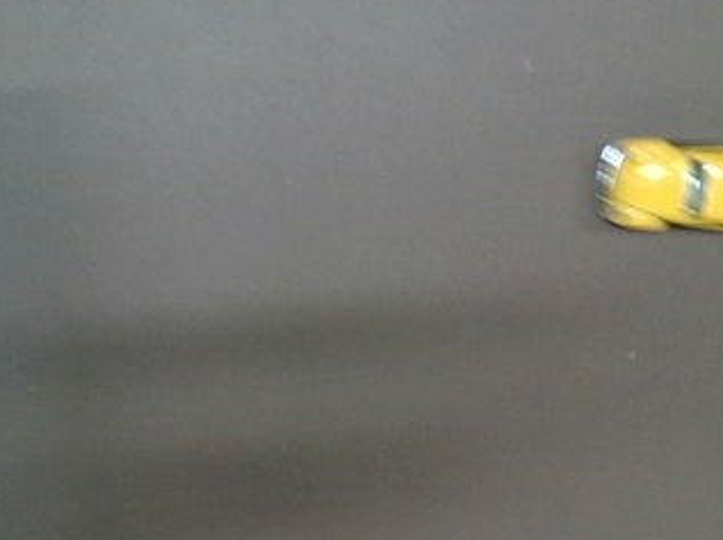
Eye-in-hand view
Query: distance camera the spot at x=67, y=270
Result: 48.3 cm
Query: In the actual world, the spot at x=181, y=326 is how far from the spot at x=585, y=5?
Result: 28.1 cm
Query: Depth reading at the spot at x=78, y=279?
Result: 48.5 cm
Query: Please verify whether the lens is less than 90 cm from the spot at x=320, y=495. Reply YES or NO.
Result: YES
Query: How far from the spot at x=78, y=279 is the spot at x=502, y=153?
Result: 24.4 cm
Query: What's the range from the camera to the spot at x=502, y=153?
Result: 49.8 cm
